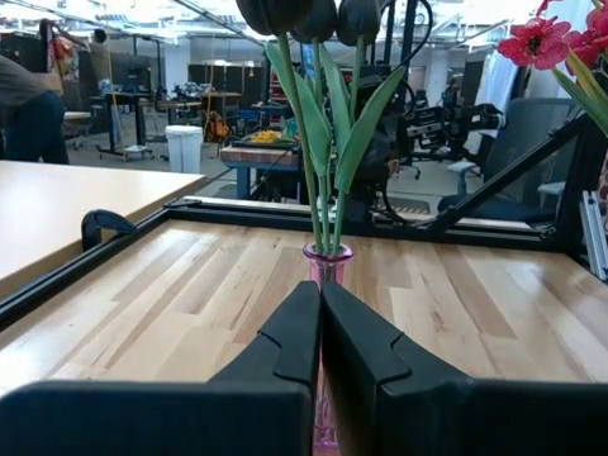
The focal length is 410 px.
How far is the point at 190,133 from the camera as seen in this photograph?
4.749 meters

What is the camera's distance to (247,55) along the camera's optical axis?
16.608 feet

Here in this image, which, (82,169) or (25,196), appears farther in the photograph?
(82,169)

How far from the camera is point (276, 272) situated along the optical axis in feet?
1.919

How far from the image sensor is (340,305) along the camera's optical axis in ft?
0.289

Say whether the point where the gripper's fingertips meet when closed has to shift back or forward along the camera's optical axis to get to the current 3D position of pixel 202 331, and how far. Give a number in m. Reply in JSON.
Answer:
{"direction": "forward", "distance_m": 0.327}

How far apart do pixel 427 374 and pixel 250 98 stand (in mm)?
5458

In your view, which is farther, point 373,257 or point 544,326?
point 373,257

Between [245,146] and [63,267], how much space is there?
1373 millimetres

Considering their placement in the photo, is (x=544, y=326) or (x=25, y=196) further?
(x=25, y=196)

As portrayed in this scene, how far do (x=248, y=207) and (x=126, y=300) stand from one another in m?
0.386

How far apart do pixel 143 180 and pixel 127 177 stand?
0.063 metres

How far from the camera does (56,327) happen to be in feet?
1.396

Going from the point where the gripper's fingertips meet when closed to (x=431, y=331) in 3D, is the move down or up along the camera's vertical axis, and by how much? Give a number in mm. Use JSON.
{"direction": "down", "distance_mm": 95}

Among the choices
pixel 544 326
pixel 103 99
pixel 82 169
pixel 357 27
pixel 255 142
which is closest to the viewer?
pixel 357 27

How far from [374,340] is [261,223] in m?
0.709

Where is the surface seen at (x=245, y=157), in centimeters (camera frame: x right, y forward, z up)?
(-25.3, 173.9, 29.9)

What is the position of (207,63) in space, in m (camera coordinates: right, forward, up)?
(-1.208, 5.037, 2.036)

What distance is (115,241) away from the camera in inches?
24.89

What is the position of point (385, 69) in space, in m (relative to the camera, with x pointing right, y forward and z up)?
(0.123, 0.627, 0.241)

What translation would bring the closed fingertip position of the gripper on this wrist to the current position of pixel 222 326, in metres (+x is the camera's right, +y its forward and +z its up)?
(-0.095, 0.337, -0.088)

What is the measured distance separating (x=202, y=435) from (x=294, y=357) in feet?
0.104

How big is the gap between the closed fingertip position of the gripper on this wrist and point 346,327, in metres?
0.032

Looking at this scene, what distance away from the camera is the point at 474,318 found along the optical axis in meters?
0.494

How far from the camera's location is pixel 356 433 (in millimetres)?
73

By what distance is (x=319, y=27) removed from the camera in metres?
0.290

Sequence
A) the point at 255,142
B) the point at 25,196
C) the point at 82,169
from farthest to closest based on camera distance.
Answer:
the point at 255,142, the point at 82,169, the point at 25,196
